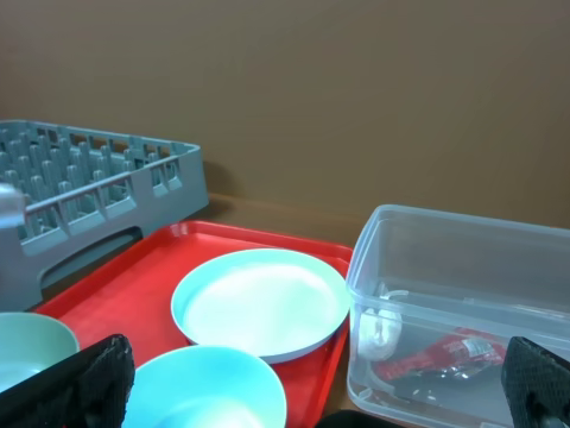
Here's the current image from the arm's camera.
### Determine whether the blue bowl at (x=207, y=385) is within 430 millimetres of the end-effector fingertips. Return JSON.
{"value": true}

